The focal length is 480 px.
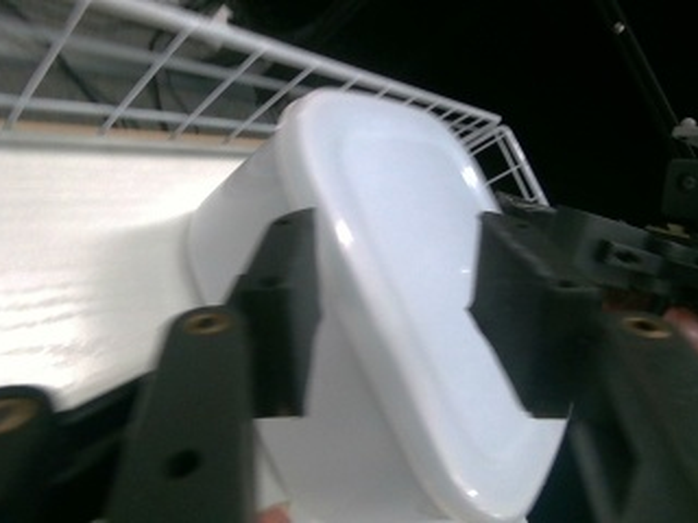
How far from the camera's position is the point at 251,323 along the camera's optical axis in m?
0.08

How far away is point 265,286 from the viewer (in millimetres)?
83

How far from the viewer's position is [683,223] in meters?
0.24

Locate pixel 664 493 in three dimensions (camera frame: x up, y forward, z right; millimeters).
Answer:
(-22, 44, 30)

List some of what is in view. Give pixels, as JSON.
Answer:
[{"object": "container", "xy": [395, 317]}]

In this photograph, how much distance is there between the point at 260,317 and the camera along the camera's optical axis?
3.19 inches

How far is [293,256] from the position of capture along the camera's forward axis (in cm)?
9.1

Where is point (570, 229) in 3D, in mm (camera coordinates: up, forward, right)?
(12, 172, 82)

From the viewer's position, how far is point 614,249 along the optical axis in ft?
0.57

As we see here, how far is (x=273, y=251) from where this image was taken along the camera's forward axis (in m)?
0.09

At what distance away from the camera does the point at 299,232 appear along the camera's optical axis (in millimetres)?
101
